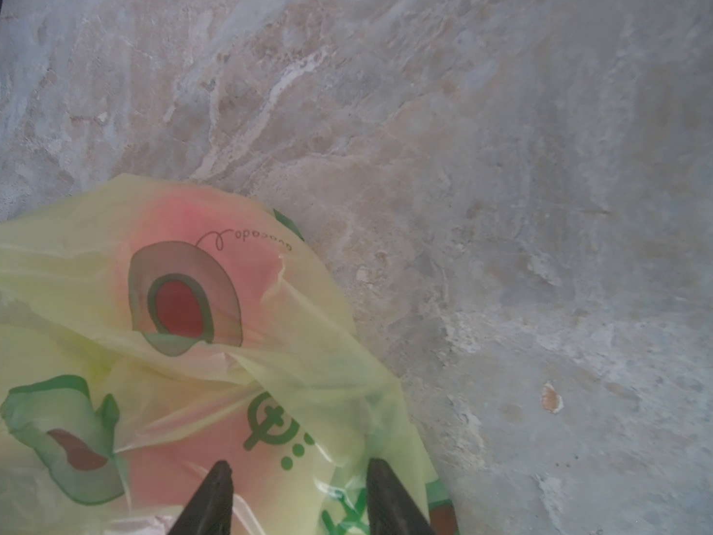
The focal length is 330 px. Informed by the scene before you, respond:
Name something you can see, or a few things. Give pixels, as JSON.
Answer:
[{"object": "round green logo", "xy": [270, 426]}, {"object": "yellow-green plastic bag", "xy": [59, 281]}]

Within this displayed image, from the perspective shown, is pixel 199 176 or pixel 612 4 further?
pixel 199 176

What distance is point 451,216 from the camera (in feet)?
0.52

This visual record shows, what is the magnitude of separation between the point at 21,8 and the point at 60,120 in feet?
0.29

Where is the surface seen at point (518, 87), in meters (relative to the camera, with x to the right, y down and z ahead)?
(0.064, -0.069, 0.153)

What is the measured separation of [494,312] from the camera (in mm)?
157

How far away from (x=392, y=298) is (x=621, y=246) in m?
0.09

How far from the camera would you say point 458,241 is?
0.16m

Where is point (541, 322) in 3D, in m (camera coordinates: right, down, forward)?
(0.076, 0.022, 0.154)

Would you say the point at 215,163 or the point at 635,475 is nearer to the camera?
the point at 635,475

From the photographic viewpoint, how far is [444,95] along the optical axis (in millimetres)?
158

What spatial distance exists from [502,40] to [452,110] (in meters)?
0.03

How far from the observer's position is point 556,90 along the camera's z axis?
0.15m

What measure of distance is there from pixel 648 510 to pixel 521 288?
9.5 cm

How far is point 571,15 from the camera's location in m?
0.15

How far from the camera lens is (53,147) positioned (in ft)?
0.68

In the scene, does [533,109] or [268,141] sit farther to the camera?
[268,141]

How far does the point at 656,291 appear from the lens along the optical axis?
14.7 centimetres
